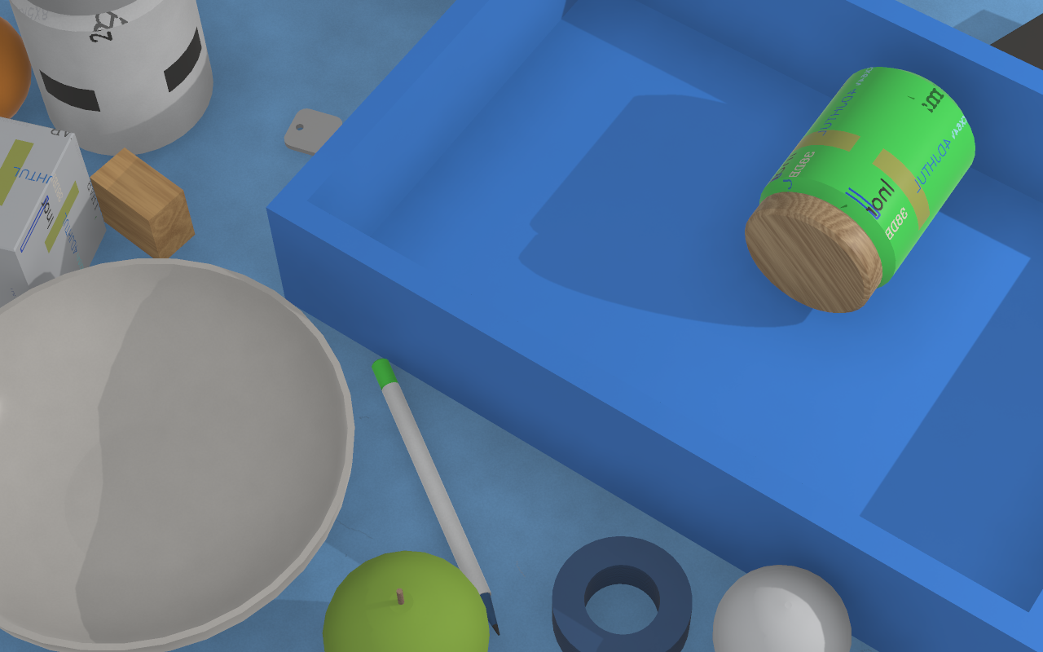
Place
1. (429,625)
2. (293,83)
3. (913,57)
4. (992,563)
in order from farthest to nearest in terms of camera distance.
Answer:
(293,83) → (913,57) → (992,563) → (429,625)

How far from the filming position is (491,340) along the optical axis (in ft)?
2.81

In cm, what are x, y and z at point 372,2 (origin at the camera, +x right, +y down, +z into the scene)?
(-7.8, -16.9, 105.6)

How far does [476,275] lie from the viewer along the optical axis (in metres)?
0.96

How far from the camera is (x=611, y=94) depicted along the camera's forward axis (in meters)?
1.02

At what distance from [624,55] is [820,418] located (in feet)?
0.75

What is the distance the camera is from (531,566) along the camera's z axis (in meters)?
0.88

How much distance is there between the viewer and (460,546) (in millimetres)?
877

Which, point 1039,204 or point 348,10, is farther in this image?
point 348,10

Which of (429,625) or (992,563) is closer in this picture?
(429,625)

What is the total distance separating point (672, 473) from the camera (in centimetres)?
84.8

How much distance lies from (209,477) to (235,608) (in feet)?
0.25

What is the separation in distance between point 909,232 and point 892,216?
1.6 centimetres

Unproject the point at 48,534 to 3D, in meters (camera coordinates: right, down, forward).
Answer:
(-0.208, 0.091, 0.887)

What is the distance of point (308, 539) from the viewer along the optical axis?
2.818 ft

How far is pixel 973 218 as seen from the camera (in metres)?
0.97

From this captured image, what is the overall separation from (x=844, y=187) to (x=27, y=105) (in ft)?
1.37
